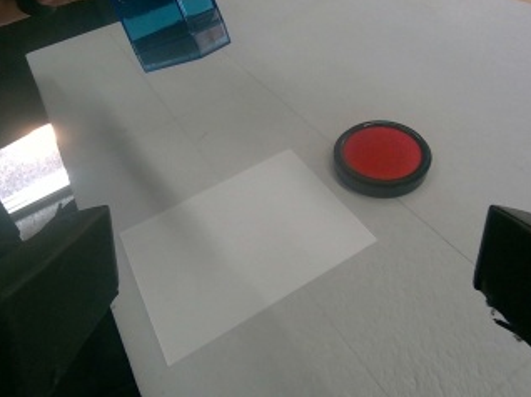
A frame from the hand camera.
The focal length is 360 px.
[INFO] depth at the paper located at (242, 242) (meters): 0.247
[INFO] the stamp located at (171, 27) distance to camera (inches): 6.3
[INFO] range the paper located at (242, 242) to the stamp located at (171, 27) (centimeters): 14.0
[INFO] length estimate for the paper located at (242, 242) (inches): 5.7
